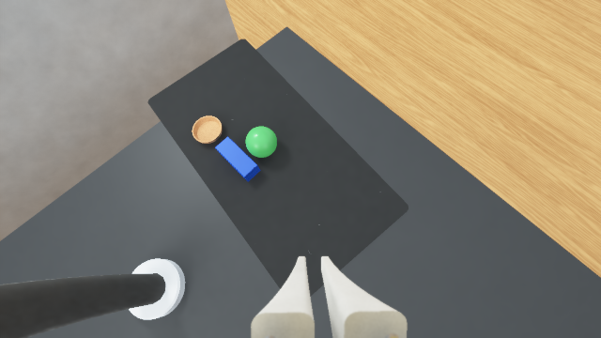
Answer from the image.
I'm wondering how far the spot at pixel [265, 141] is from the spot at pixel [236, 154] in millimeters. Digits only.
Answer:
62
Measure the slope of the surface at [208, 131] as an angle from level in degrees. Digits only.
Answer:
0
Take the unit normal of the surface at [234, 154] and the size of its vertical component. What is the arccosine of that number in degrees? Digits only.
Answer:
0
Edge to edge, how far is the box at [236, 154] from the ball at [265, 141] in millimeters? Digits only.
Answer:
7
